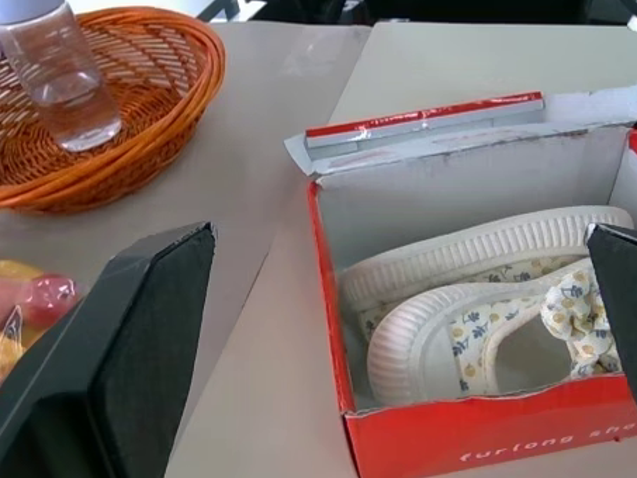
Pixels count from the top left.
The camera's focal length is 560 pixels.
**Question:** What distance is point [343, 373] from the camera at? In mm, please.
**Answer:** 222

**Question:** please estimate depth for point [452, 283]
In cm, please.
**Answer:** 28.5

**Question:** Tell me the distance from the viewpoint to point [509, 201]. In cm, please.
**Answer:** 32.5

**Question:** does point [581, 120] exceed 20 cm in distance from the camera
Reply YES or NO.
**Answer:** YES

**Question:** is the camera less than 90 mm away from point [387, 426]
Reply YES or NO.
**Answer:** NO

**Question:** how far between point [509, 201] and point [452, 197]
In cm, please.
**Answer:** 3.7

